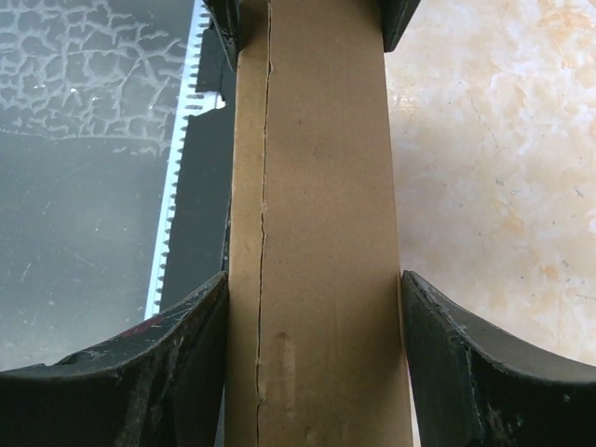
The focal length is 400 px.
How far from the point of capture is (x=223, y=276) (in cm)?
13.7

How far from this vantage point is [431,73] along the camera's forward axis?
0.358 meters

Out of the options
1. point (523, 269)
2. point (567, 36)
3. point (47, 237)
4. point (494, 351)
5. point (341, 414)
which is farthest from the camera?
point (47, 237)

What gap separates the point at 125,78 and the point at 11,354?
0.926 ft

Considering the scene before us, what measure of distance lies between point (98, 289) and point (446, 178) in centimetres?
33.1

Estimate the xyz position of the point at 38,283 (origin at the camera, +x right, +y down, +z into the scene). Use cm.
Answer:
(-24.3, 5.7, 39.7)

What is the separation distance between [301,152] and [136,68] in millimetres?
362

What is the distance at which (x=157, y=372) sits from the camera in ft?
0.265

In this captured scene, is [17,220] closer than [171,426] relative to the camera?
No

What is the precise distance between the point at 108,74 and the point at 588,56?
1.483 ft

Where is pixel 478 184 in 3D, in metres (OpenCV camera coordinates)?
(0.155, -0.033, 0.334)

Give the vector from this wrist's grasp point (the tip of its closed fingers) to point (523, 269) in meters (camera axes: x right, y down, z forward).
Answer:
(0.178, 0.017, 0.168)

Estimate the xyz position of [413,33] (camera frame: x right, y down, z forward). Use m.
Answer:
(0.107, -0.178, 0.367)

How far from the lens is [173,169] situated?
389 mm

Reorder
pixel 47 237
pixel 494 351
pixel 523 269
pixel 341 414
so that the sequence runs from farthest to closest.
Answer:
pixel 47 237 > pixel 523 269 > pixel 341 414 > pixel 494 351

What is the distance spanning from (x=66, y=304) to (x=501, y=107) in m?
0.434

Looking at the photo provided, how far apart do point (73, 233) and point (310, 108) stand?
0.352 meters

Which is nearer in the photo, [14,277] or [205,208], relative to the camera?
[205,208]

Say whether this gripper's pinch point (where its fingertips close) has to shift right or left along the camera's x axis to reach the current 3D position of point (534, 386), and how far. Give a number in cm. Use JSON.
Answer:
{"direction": "right", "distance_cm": 2.5}

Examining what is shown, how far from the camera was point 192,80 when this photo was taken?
39.9 centimetres

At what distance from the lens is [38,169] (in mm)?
416

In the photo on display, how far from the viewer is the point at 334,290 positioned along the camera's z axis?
0.117 meters

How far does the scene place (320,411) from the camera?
0.108m

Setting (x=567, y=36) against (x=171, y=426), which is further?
(x=567, y=36)

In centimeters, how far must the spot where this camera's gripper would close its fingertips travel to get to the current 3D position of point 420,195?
22.3

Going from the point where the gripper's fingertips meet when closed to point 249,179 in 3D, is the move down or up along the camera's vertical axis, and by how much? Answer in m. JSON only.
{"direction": "up", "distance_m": 0.034}

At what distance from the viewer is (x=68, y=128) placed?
41.7 centimetres
